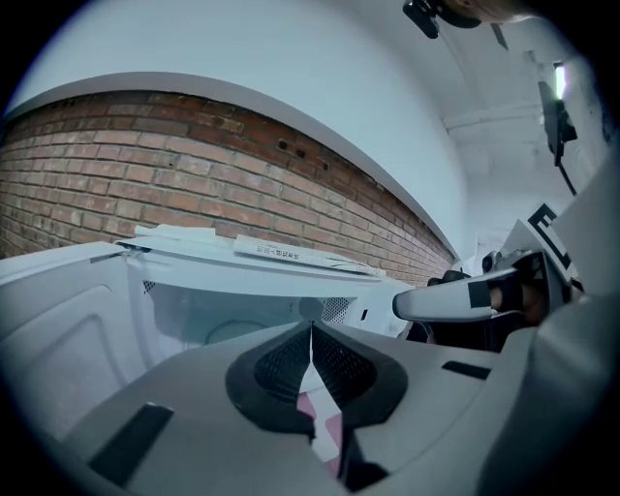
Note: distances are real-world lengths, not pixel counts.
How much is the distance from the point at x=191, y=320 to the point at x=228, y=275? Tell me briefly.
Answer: roughly 27.6 centimeters
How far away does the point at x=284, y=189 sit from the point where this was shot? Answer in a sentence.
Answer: That's 50.2 centimeters.
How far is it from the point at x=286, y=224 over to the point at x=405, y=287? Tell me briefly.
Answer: Best guess: 41.8 centimeters.
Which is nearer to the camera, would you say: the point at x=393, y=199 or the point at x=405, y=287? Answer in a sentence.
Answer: The point at x=405, y=287 is closer to the camera.
